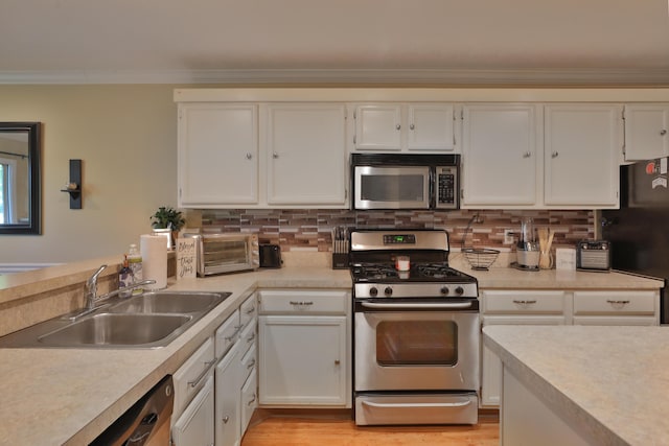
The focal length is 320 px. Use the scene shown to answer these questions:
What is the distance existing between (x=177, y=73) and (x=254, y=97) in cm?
82

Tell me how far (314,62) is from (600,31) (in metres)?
1.84

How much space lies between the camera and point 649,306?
6.41ft

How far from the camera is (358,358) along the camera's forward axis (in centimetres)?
194

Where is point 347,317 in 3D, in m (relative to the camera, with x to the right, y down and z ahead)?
(0.08, 0.58, 2.00)

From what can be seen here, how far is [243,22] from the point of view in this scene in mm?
1909

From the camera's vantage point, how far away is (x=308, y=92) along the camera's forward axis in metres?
2.23

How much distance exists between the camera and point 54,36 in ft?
6.79

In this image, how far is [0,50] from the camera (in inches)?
88.2

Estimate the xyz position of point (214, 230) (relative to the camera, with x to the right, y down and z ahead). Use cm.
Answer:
(-96, 6, 259)

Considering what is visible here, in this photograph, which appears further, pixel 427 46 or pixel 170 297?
pixel 427 46

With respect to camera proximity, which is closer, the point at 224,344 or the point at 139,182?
the point at 224,344

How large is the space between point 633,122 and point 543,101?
2.09 ft

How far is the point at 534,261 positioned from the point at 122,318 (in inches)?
100.0

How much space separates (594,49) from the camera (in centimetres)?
221

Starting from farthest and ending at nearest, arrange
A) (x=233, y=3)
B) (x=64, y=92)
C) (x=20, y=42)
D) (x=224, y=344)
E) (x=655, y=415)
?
(x=64, y=92) → (x=20, y=42) → (x=233, y=3) → (x=224, y=344) → (x=655, y=415)

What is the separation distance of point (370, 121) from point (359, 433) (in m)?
1.99

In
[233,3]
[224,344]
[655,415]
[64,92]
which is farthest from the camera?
[64,92]

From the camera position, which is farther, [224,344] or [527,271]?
[527,271]

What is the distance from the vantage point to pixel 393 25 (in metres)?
1.94

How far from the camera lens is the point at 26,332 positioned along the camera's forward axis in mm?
1086

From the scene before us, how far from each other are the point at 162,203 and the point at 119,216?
0.37 metres

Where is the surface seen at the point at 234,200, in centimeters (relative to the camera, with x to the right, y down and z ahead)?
(-70, -16, 227)
